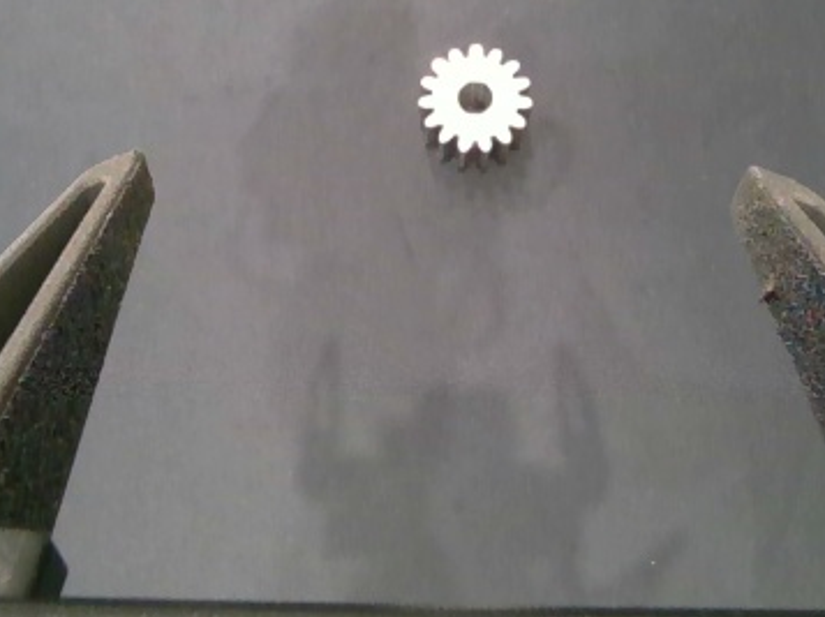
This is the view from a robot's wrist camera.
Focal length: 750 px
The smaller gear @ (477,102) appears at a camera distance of 36 cm.
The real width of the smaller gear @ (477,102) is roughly 5 cm.
